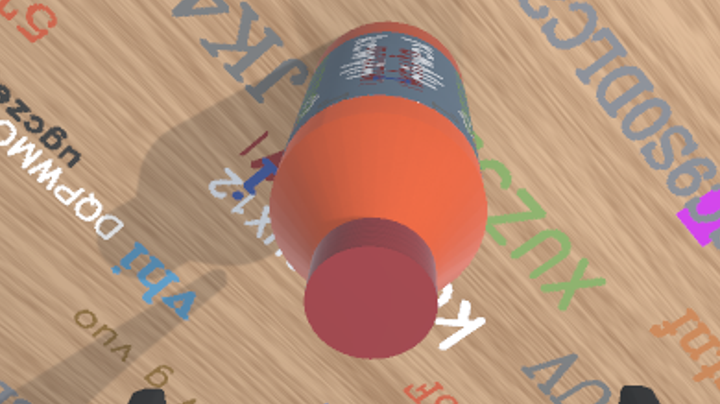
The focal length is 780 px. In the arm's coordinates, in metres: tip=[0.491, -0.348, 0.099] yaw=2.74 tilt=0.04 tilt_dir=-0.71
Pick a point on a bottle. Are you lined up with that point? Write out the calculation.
Bottle: pixel (379, 189)
Where the gripper would land: (396, 294)
Offset right in the picture ≈ -0.004 m
Offset up in the picture ≈ 0.015 m
Picture right, in the arm's axes = (cos(yaw), sin(yaw)) = (cos(2.74), sin(2.74)) = (-0.920, 0.391)
Picture up, in the arm's axes = (-sin(yaw), cos(yaw)) = (-0.391, -0.920)
Move = offset right × picture right + offset up × picture up = -0.004 × (-0.920, 0.391) + 0.015 × (-0.391, -0.920) = (-0.002, -0.015) m
Goal = tip + move = (0.491, -0.348) + (-0.002, -0.015) = (0.489, -0.363) m
Length of the move = √((-0.002)² + (-0.015)²) = 0.015 m
Lined up (within 0.02 m)? 0.015 < 0.02, so yes
